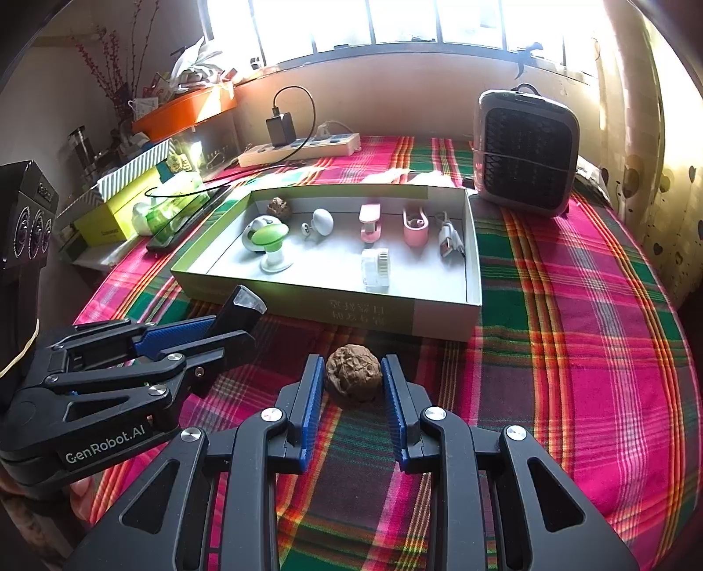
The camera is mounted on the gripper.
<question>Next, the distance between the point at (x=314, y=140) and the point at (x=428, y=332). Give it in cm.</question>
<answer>45 centimetres</answer>
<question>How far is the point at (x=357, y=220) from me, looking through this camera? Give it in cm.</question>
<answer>27 centimetres</answer>
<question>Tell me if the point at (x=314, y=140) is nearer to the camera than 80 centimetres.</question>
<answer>yep</answer>
